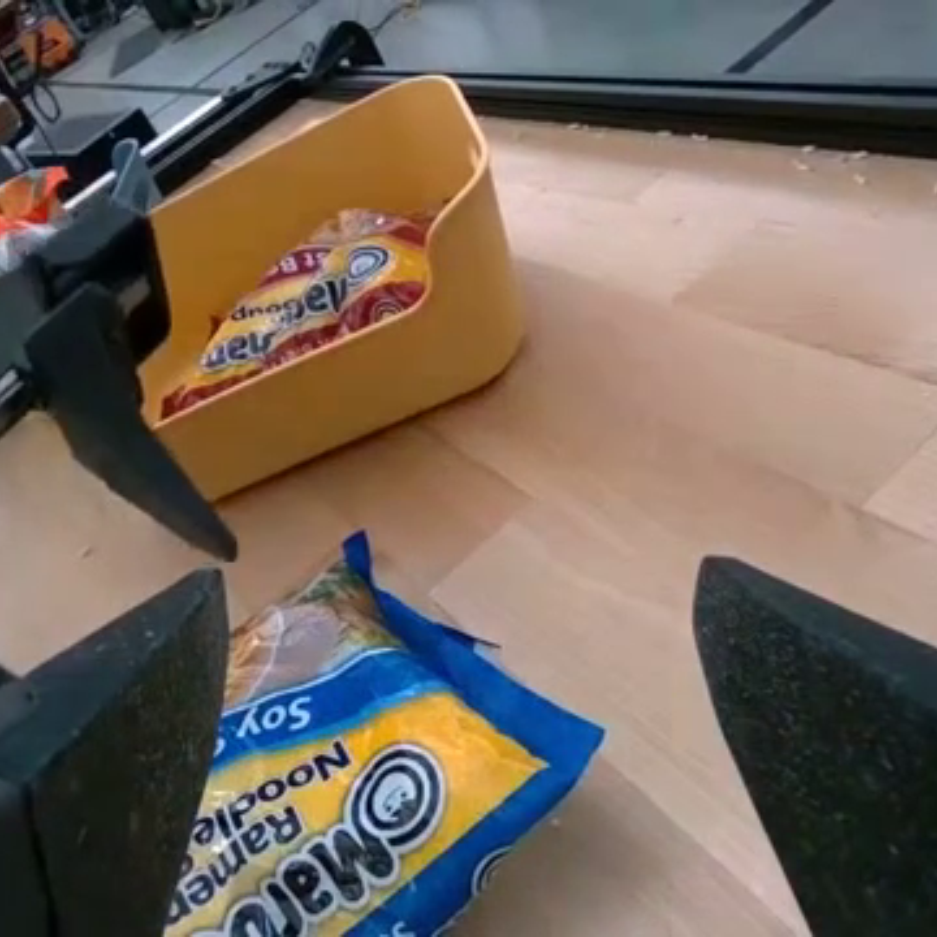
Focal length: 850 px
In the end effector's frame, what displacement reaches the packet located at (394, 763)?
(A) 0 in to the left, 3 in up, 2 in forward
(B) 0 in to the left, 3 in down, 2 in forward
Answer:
B
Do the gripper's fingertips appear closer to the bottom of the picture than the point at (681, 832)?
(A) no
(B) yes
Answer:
A
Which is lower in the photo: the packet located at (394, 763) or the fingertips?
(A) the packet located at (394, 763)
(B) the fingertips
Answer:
A
